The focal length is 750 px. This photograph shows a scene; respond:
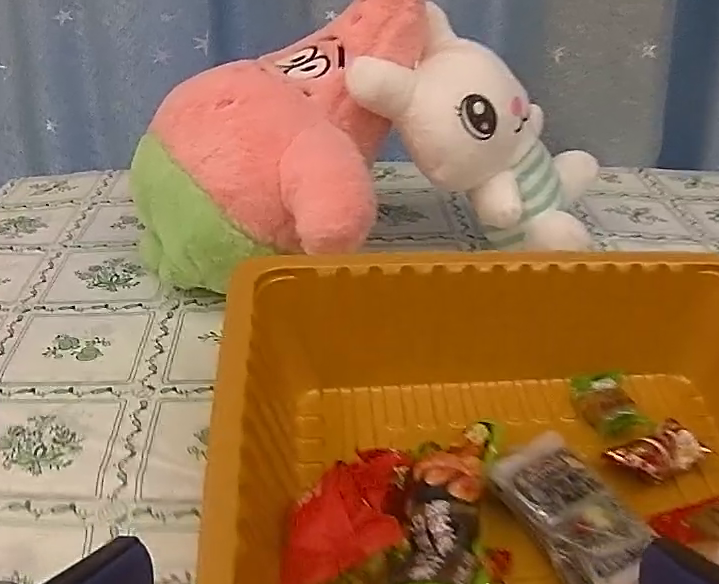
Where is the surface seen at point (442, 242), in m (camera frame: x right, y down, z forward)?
(0.060, -0.036, 0.540)

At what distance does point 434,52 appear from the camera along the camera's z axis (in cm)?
48.1

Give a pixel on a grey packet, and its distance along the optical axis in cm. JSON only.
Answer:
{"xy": [569, 521], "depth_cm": 28.3}

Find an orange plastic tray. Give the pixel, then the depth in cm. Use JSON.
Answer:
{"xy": [319, 331], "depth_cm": 37.1}

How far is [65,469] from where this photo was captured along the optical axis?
33.3cm

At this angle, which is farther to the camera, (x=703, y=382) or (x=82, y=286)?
(x=82, y=286)

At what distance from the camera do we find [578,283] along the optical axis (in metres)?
0.370

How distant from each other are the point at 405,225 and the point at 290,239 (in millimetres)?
155

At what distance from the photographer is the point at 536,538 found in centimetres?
29.1

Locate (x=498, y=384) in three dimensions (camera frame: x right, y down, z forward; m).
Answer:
(0.073, 0.048, 0.387)

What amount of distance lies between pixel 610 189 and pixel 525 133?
197 mm

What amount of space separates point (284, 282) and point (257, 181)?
0.256ft

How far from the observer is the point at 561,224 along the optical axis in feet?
1.564

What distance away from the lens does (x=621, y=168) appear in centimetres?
68.8

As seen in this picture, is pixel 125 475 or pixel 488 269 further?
pixel 488 269

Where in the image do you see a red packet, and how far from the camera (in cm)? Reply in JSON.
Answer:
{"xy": [339, 531], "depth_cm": 26.0}

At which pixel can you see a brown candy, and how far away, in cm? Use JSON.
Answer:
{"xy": [654, 453], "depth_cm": 32.3}

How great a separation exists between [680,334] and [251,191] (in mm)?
249

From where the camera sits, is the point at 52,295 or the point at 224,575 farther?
the point at 52,295

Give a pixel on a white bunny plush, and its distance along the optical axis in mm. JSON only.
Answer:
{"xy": [489, 131], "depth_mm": 455}

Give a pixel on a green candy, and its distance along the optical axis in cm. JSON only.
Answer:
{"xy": [609, 406], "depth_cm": 35.2}

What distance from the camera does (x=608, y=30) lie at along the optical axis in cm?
64.1

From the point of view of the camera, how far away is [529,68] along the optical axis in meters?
0.719
